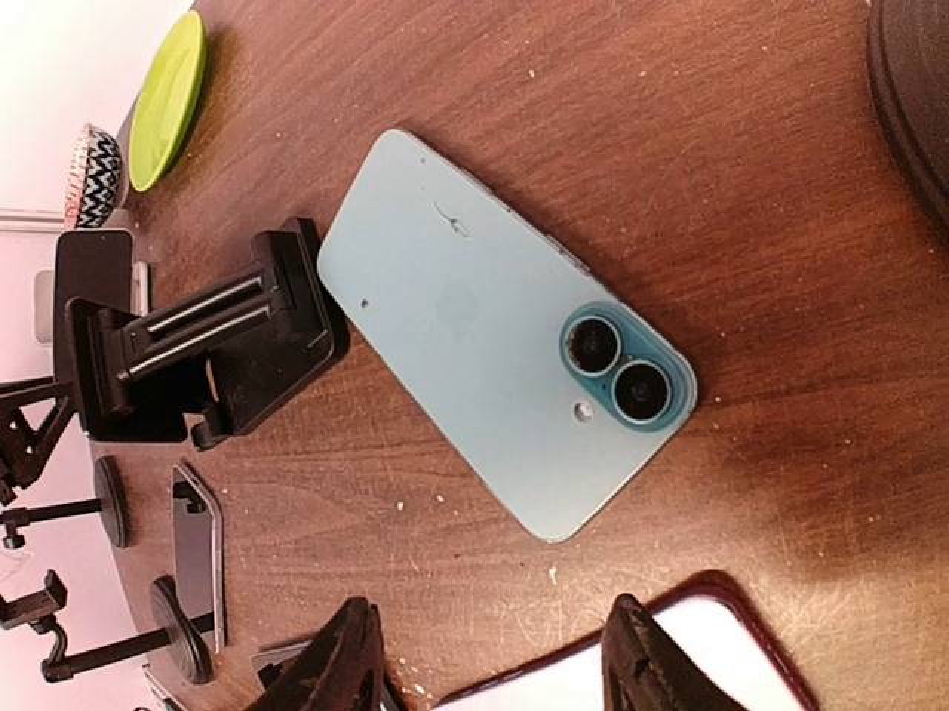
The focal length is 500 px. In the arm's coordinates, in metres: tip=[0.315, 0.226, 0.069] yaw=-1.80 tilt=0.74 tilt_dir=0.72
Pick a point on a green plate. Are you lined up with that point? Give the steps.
Green plate: pixel (172, 82)
Going straight down, the gripper lands at: (607, 533)
Gap right in the picture ≈ -0.337 m
Gap up in the picture ≈ 0.280 m
Picture right, in the arm's axes = (cos(yaw), sin(yaw)) = (cos(-1.80), sin(-1.80)) = (-0.227, -0.974)
Picture up, in the arm's axes = (-sin(yaw), cos(yaw)) = (0.974, -0.227)
Move = gap right × picture right + gap up × picture up = -0.337 × (-0.227, -0.974) + 0.280 × (0.974, -0.227) = (0.349, 0.265) m
New position = tip + move = (0.315, 0.226) + (0.349, 0.265) = (0.664, 0.491) m
Length of the move = √(0.349² + 0.265²) = 0.438 m
Lined up (within 0.02 m)? 0.438 ≥ 0.02, so no
